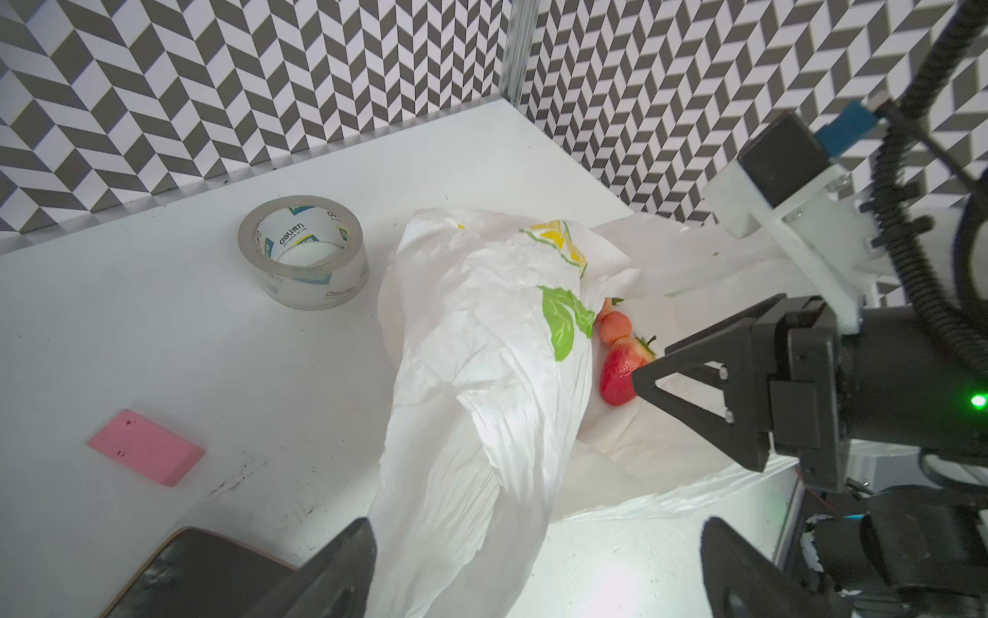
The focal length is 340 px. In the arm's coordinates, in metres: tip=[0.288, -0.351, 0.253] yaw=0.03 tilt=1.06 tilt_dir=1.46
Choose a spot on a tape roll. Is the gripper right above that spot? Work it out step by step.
Tape roll: pixel (305, 251)
Where the gripper would land: (455, 564)
Offset right in the picture: about -0.195 m
Offset up in the picture: about 0.274 m
Picture right, in the arm's axes = (cos(yaw), sin(yaw)) = (cos(0.03), sin(0.03)) = (1.000, 0.030)
Picture up, in the arm's axes = (-sin(yaw), cos(yaw)) = (-0.030, 1.000)
Move = offset right * picture right + offset up * picture up = -0.195 * (1.000, 0.030) + 0.274 * (-0.030, 1.000) = (-0.203, 0.268) m
New position = tip + move = (0.288, -0.351) + (-0.203, 0.268) = (0.085, -0.083) m
Distance to move = sqrt((-0.203)^2 + 0.268^2) = 0.336 m
Lined up (within 0.02 m)? 0.336 >= 0.02, so no
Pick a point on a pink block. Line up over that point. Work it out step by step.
Pink block: pixel (144, 447)
Where the gripper would land: (455, 564)
Offset right in the picture: about -0.236 m
Offset up in the picture: about 0.068 m
Picture right, in the arm's axes = (cos(yaw), sin(yaw)) = (cos(0.03), sin(0.03)) = (1.000, 0.030)
Picture up, in the arm's axes = (-sin(yaw), cos(yaw)) = (-0.030, 1.000)
Move = offset right * picture right + offset up * picture up = -0.236 * (1.000, 0.030) + 0.068 * (-0.030, 1.000) = (-0.238, 0.061) m
New position = tip + move = (0.288, -0.351) + (-0.238, 0.061) = (0.050, -0.290) m
Distance to move = sqrt((-0.238)^2 + 0.061^2) = 0.246 m
Lined up before moving (within 0.02 m)? 0.246 >= 0.02, so no
